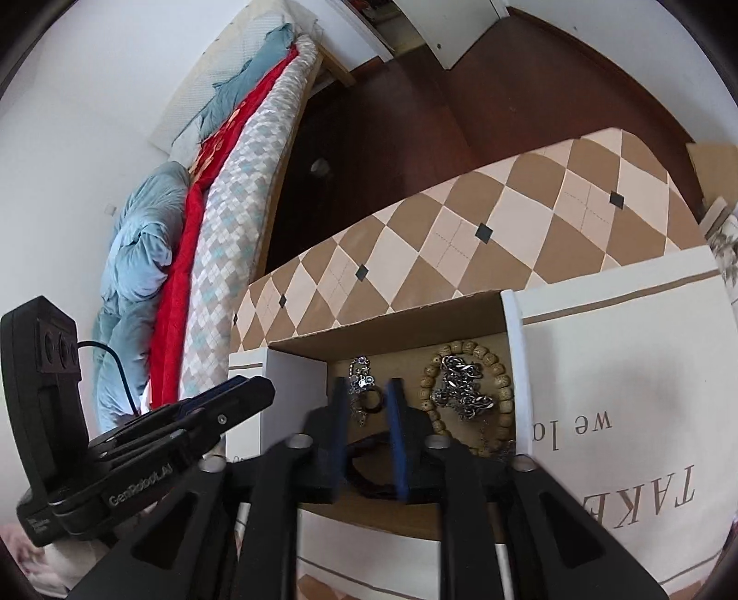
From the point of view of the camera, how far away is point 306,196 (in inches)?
49.07

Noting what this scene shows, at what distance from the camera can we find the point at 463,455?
69 mm

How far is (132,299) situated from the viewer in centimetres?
59.5

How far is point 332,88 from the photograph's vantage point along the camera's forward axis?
4.873 feet

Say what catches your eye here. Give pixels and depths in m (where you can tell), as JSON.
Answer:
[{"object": "wooden bead bracelet", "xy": [501, 369]}, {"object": "open cardboard box", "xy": [517, 323], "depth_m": 0.113}, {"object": "white lettered runner", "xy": [623, 369]}, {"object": "small dark ring", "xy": [371, 400]}]

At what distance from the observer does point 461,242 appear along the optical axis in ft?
0.713

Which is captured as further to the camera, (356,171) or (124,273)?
(356,171)

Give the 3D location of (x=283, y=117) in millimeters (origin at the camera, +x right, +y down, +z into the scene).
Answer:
(-263, -625, 722)

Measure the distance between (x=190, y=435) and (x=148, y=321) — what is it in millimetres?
715

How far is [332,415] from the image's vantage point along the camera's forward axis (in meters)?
0.094

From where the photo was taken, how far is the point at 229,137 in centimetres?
79.5

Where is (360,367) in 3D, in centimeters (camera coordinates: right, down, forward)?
(-0.5, 4.6, 24.1)

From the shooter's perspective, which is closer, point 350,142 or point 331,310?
point 331,310

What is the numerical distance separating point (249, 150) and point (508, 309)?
78.4cm

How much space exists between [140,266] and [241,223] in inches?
11.44

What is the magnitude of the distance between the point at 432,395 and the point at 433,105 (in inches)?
47.68

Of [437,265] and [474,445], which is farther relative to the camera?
[437,265]

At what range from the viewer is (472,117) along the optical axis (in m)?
0.799
